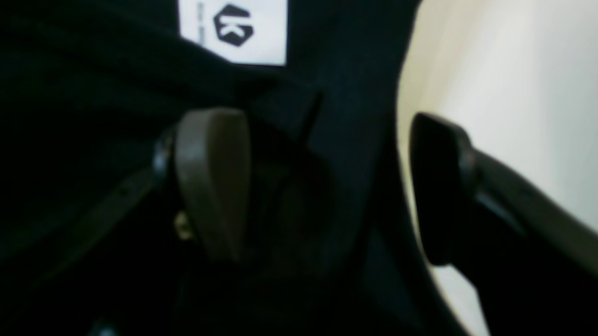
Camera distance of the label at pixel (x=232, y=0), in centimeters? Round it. 11 centimeters
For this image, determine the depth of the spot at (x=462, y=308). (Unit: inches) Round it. 4 inches
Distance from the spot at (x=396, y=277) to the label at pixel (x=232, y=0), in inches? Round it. 4 inches
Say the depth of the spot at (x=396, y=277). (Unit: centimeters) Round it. 11 centimeters
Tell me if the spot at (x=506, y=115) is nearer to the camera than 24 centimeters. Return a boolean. true
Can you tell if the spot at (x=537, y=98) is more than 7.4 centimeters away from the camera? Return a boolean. true
